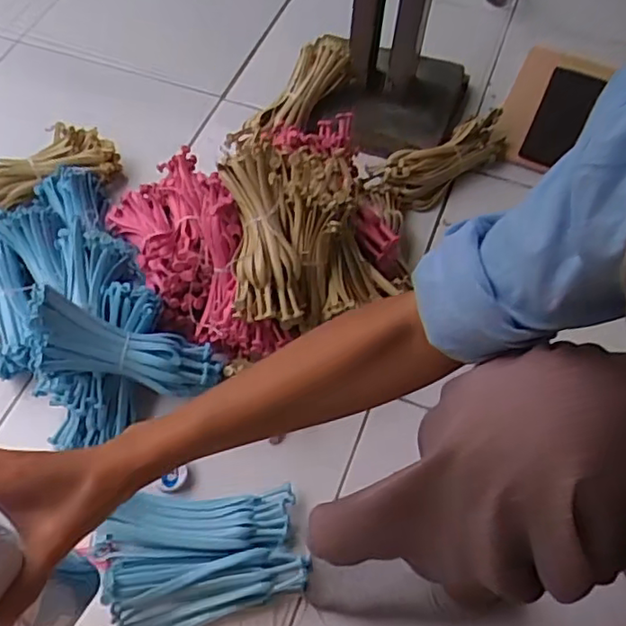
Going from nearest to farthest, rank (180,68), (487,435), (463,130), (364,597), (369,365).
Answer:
(487,435), (369,365), (364,597), (463,130), (180,68)

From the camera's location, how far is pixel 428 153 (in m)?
0.853

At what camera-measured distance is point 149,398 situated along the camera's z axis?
696 mm

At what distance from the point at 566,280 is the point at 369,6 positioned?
2.197 ft

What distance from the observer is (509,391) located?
31.7 centimetres

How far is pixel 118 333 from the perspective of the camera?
670 mm

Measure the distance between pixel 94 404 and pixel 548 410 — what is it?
0.510m

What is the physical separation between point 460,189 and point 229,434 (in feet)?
1.952

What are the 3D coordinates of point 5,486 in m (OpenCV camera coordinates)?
(-0.174, 0.098, 0.350)

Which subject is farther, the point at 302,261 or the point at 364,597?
the point at 302,261

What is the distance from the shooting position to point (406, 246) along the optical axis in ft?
2.783

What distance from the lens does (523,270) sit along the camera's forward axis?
31.3 cm

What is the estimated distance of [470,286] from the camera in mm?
336

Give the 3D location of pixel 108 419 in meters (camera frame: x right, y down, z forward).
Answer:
(-0.227, 0.118, 0.685)

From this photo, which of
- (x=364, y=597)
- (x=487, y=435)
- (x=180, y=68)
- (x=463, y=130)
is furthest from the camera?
(x=180, y=68)

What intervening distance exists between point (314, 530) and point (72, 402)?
33.8 cm

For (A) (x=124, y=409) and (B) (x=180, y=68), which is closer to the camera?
(A) (x=124, y=409)

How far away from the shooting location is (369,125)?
2.928 ft

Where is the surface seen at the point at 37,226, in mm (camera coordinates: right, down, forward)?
(-342, -108, 767)

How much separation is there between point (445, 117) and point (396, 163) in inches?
6.73

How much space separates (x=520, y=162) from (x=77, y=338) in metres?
0.651

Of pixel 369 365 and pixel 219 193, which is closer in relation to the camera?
pixel 369 365

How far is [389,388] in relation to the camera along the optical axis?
41.4 cm
